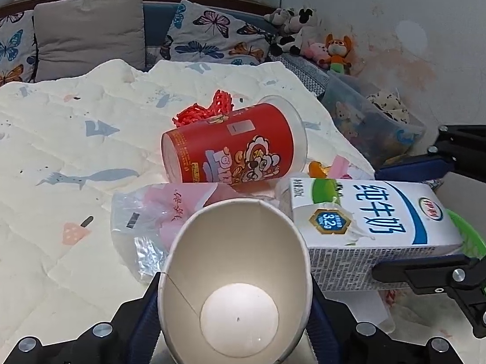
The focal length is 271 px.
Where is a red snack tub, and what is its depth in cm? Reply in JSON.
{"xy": [236, 148], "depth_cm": 21.5}
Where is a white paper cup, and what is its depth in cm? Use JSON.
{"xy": [232, 297], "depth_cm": 13.6}
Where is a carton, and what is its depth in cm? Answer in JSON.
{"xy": [368, 227], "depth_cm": 13.3}
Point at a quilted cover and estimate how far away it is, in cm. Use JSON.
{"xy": [12, 218], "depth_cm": 18.6}
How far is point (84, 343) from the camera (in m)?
0.065
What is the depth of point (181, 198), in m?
0.191
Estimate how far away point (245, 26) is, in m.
1.304
